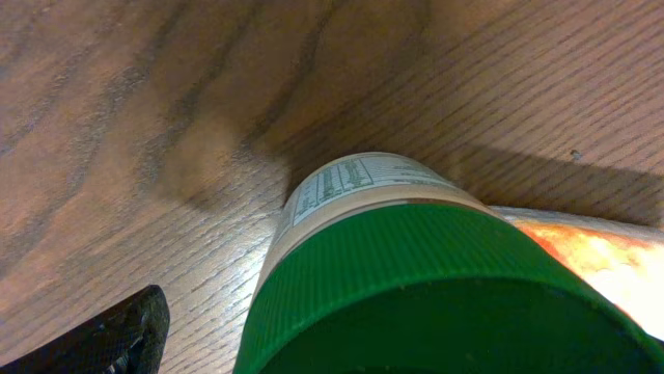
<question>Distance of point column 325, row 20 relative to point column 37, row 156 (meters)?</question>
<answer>Around 0.111 meters, point to point.</answer>
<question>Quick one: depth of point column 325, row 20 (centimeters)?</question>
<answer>Close to 10.8 centimeters.</answer>
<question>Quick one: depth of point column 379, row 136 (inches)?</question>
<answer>It's roughly 4.6 inches from the lens.</answer>
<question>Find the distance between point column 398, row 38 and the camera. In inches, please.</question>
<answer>It's 4.3 inches away.</answer>
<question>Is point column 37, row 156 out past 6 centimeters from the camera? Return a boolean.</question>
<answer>true</answer>
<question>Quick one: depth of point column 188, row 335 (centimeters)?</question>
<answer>Estimated at 13.7 centimeters.</answer>
